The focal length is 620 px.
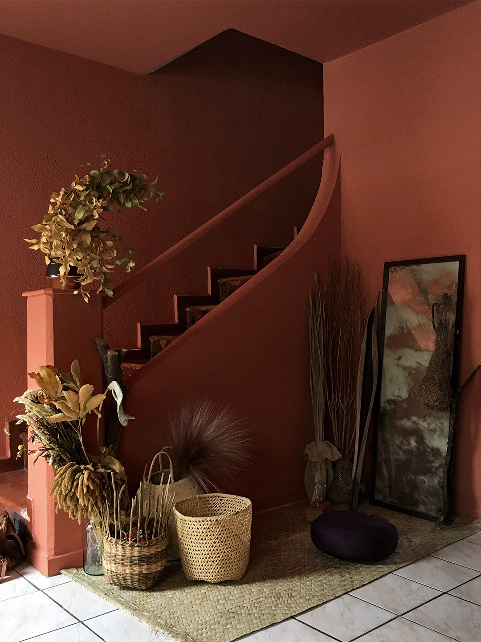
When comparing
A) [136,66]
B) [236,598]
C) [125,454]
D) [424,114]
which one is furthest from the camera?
[136,66]

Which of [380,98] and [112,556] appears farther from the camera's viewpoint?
[380,98]

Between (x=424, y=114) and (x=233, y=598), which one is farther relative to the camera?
(x=424, y=114)

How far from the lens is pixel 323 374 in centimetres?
376

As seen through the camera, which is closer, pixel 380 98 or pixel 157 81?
pixel 380 98

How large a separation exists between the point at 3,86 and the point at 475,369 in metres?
3.21

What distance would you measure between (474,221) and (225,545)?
7.07 feet

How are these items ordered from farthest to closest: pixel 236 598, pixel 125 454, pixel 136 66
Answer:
pixel 136 66
pixel 125 454
pixel 236 598

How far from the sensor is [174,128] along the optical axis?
459cm

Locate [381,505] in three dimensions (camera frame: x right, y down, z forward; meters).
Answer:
(0.83, 1.09, 3.64)

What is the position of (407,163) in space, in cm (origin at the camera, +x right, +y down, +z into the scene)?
(100, -94, 368)

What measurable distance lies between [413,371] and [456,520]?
0.84 meters

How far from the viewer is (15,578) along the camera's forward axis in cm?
275

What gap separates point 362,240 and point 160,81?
6.34ft

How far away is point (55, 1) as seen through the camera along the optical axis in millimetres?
3199

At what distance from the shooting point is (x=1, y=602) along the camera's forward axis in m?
2.50

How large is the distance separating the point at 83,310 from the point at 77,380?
349mm

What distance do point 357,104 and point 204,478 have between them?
8.22 feet

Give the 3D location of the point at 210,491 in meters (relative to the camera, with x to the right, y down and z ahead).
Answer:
(-0.16, 0.92, 3.32)

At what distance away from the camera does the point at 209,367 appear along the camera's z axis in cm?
340

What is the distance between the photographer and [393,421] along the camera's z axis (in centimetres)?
362

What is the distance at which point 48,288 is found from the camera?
2.77 meters

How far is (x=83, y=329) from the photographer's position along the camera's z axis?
9.44 ft
